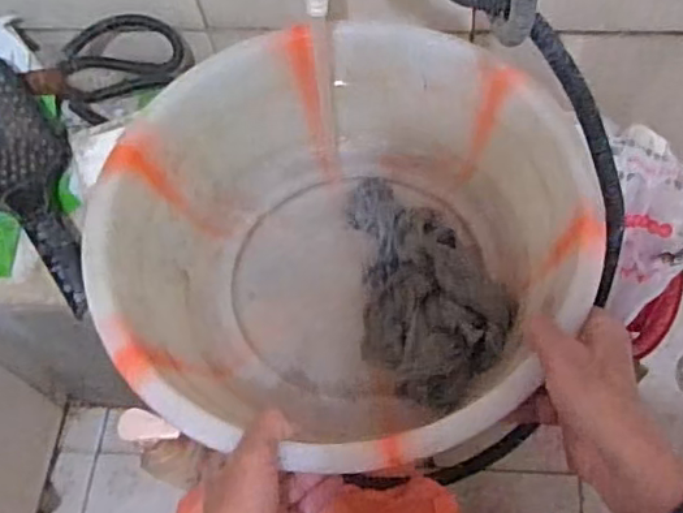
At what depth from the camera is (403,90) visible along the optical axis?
2.081 ft

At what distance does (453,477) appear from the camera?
60.3cm

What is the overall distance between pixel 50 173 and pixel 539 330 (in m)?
0.444

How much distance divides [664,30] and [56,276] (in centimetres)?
54.9

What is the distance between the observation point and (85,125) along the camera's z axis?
71.5 centimetres

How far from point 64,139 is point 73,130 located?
0.016 metres

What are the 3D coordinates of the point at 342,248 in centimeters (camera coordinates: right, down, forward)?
(0.5, -0.6, 62.0)

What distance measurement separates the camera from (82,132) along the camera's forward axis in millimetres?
709

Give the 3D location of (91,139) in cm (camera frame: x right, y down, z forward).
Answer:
(-21.5, -10.1, 70.4)

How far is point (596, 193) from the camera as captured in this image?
0.497m

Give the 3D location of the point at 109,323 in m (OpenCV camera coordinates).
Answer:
(-0.143, 0.044, 0.497)

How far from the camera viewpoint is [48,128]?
2.259ft

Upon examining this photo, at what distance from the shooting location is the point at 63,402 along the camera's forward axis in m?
0.947

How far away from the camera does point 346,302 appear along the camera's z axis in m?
0.600

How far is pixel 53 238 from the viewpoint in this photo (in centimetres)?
64.7
